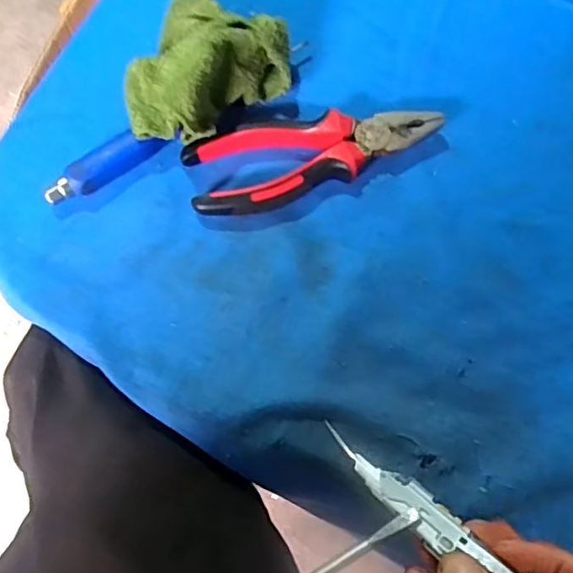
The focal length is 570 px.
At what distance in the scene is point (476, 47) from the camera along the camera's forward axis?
397 millimetres

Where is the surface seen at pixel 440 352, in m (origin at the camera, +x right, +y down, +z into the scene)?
(0.088, 0.037, 0.329)

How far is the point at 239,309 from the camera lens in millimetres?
333

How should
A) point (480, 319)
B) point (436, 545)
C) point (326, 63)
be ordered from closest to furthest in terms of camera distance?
point (436, 545) < point (480, 319) < point (326, 63)

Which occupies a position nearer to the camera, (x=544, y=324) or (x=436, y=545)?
(x=436, y=545)

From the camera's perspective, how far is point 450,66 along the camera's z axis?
15.37 inches

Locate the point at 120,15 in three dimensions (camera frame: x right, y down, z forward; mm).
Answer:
(-112, -183, 383)

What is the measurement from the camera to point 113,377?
32.1cm

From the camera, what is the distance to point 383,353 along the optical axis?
327 millimetres

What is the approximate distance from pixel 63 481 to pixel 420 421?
205 mm

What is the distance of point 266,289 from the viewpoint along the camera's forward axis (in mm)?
337

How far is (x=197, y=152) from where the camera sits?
1.142ft

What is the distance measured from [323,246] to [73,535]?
8.75 inches

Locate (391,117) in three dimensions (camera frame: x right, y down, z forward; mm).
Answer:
(65, -105, 358)

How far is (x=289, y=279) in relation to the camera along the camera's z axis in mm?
339

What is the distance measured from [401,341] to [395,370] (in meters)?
0.018

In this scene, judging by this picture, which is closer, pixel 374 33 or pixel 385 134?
pixel 385 134

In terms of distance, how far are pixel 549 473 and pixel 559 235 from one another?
0.142 metres

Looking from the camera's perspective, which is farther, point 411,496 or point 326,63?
point 326,63

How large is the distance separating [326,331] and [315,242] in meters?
0.055

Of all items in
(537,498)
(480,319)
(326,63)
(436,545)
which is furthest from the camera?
(326,63)

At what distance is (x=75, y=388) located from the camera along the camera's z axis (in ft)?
1.073

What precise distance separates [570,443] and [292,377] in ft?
0.511
